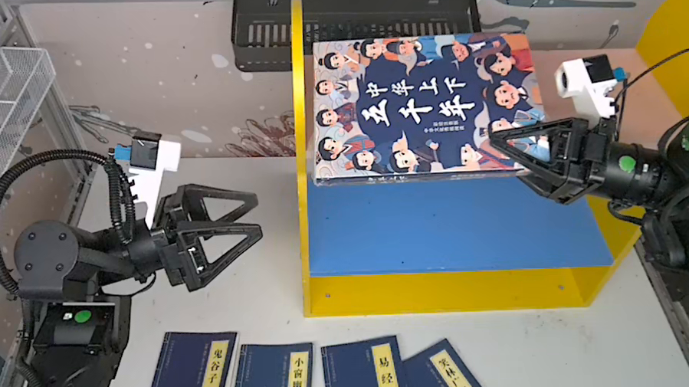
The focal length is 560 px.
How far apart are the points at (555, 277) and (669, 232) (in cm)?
54.6
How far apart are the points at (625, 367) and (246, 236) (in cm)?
70.1
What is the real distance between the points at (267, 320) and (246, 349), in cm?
6.6
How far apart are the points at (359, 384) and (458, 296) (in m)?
0.246
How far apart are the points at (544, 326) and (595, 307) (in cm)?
10.3
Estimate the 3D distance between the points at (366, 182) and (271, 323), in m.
0.485
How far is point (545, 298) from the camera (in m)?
0.990
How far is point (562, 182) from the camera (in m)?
0.530
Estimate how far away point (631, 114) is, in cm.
59.4
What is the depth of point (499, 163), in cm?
55.5
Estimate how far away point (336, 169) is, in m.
0.568
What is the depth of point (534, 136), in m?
0.556
